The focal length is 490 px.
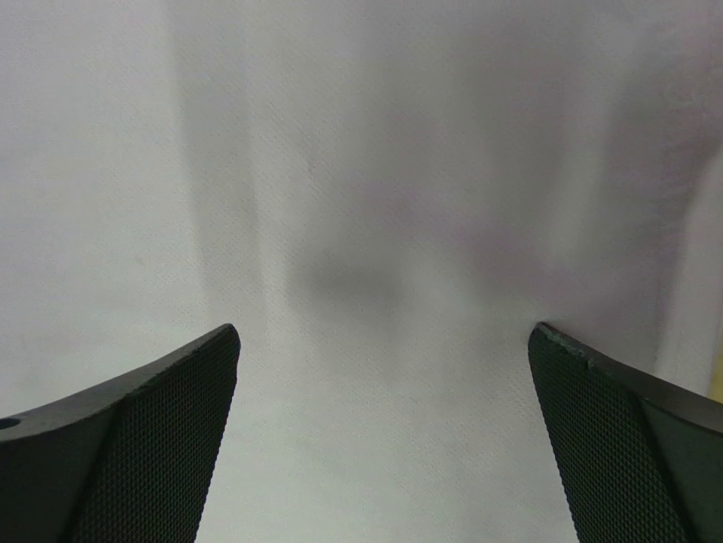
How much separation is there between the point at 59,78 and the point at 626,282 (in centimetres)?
19.8

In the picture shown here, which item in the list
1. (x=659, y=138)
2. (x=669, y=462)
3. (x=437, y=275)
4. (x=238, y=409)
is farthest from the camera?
(x=238, y=409)

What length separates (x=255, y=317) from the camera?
0.18 meters

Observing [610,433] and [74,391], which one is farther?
[74,391]

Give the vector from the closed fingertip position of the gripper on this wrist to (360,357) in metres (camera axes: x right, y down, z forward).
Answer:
(-0.008, 0.014, 0.023)

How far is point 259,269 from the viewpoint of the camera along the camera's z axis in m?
0.17

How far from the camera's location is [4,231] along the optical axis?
8.14 inches

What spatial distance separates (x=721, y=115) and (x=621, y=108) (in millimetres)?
23

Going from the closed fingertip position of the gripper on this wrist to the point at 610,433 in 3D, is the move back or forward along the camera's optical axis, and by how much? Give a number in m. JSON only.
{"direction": "back", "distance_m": 0.059}

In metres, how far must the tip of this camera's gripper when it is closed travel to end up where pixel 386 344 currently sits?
0.02

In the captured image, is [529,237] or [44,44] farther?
[44,44]

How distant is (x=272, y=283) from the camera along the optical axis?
0.17 metres

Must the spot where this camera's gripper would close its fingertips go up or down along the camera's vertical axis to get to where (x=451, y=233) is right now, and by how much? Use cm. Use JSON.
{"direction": "up", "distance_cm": 2.8}

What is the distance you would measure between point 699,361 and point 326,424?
12.8 cm

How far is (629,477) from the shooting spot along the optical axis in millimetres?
84

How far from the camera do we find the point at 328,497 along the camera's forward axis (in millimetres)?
201

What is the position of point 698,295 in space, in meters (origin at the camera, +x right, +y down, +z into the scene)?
(0.095, 0.007, 0.130)

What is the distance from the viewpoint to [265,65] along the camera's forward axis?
0.15 meters

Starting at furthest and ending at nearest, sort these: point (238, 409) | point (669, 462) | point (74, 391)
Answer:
point (74, 391), point (238, 409), point (669, 462)

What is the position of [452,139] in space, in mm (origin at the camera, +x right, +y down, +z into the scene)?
(26, -38, 138)

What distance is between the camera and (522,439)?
0.16m

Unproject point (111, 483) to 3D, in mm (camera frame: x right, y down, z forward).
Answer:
(-41, 35, 82)

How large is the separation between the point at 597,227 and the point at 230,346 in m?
0.11

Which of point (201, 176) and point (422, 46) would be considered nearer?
point (422, 46)

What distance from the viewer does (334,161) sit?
0.15 meters

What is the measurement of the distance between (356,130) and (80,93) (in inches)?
3.98

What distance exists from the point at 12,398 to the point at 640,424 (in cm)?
27.5
